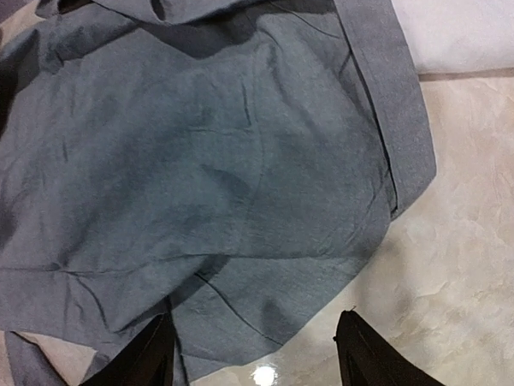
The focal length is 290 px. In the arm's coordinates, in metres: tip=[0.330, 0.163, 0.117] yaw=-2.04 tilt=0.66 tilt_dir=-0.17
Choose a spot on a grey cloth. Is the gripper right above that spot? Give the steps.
Grey cloth: pixel (203, 142)
Spot straight below the gripper: (289, 282)
Error right in the picture: about -0.062 m
Error up in the picture: about 0.107 m
Picture right, in the arm's axes = (cos(yaw), sin(yaw)) = (cos(-2.04), sin(-2.04)) = (-0.452, -0.892)
Picture up, in the arm's axes = (-sin(yaw), cos(yaw)) = (0.892, -0.452)
Move = error right * picture right + error up * picture up = -0.062 * (-0.452, -0.892) + 0.107 * (0.892, -0.452) = (0.123, 0.007) m
New position = tip + move = (0.330, 0.163) + (0.123, 0.007) = (0.453, 0.170) m
Distance to move = sqrt(0.123^2 + 0.007^2) = 0.123 m
Lined up (within 0.02 m)? 0.123 >= 0.02, so no
